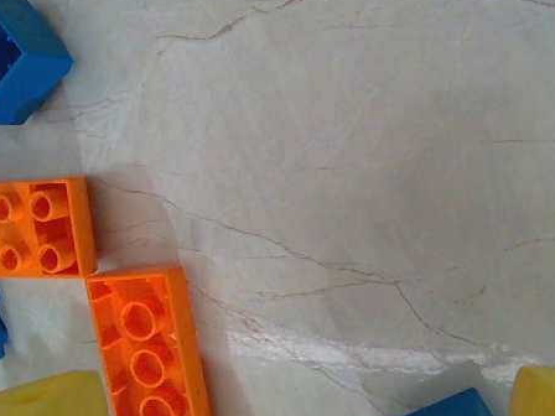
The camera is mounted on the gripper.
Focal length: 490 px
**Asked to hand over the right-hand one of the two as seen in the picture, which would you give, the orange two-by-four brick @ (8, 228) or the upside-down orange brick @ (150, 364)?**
the upside-down orange brick

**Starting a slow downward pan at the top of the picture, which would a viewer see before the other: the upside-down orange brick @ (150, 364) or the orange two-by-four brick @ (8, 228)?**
the orange two-by-four brick

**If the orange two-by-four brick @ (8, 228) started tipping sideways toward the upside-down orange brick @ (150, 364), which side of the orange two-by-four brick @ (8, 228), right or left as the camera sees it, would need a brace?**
right

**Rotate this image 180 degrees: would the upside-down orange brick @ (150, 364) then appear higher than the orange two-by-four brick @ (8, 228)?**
yes

